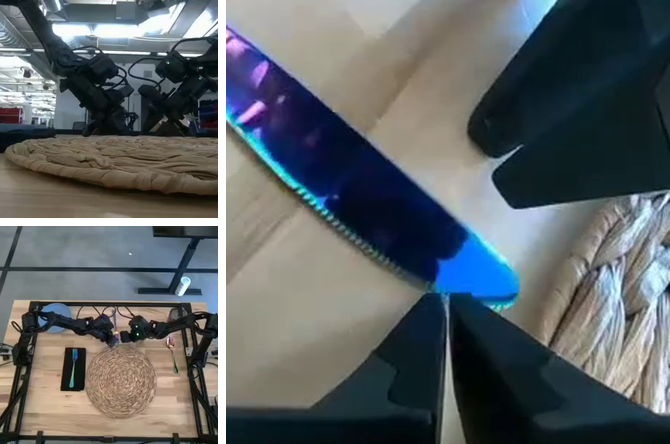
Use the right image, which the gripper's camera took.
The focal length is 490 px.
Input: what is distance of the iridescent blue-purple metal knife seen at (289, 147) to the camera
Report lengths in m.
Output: 0.093 m
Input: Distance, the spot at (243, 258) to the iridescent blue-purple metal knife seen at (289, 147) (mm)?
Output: 23 mm
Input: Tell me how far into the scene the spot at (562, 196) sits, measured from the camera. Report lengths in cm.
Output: 11.4 cm
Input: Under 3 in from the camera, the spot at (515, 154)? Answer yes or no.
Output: No
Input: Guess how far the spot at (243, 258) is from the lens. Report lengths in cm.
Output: 8.6 cm
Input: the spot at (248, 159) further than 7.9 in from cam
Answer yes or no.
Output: No
